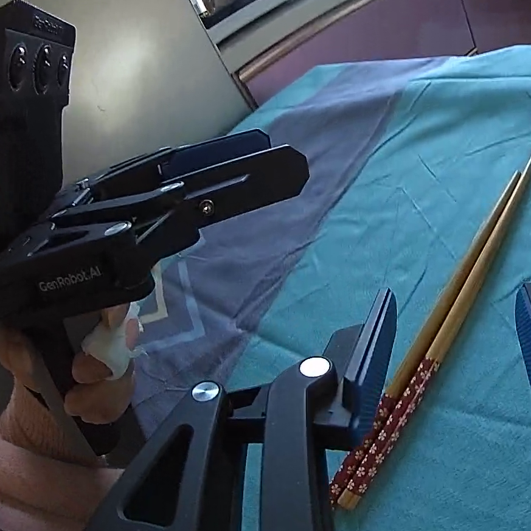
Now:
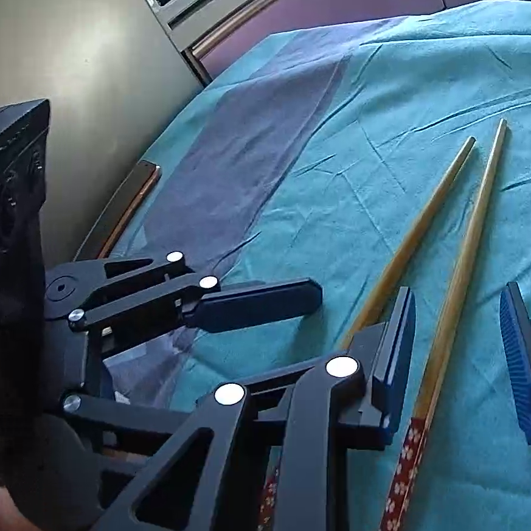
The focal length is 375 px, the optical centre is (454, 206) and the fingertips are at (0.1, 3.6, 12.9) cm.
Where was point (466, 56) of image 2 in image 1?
[504, 95]
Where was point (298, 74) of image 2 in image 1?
[353, 104]
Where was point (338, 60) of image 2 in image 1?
[391, 94]
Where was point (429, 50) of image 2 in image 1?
[472, 88]
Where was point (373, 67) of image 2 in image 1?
[423, 101]
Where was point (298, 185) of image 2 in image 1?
[360, 197]
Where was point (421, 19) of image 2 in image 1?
[463, 61]
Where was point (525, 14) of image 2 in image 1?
out of view
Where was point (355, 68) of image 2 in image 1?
[407, 101]
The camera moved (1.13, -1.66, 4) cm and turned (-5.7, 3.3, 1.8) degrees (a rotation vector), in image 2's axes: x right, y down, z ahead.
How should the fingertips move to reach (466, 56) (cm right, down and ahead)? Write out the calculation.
In image 1: (504, 95)
Lens distortion: too large to triangulate
Depth ≈ 22.4 cm
Right of the camera ≈ 0.8 cm
Down from the camera ≈ -9.5 cm
From the fingertips = (right, down, depth) - fingertips = (0.8, -9.5, 22.4) - (0.1, 3.6, 12.9) = (0.7, -13.1, 9.5) cm
Between the fingers? no
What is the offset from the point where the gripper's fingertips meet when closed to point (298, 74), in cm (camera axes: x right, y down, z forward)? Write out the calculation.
In image 1: (353, 104)
Lens distortion: too large to triangulate
Depth ≈ 27.3 cm
Right of the camera ≈ -12.7 cm
Down from the camera ≈ -10.7 cm
From the fingertips = (right, down, depth) - fingertips = (-12.7, -10.7, 27.3) - (0.1, 3.6, 12.9) = (-12.8, -14.3, 14.4) cm
Between the fingers? no
